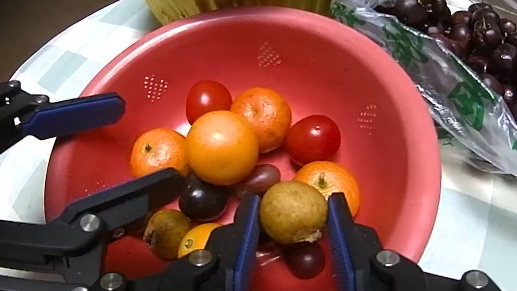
the orange located at (221, 140) width (real) - 3 cm
the red bowl located at (325, 67) camera depth - 18 cm
distance the red bowl located at (325, 67) to the orange located at (221, 140) - 8 cm
the orange located at (221, 140) depth value - 14 cm
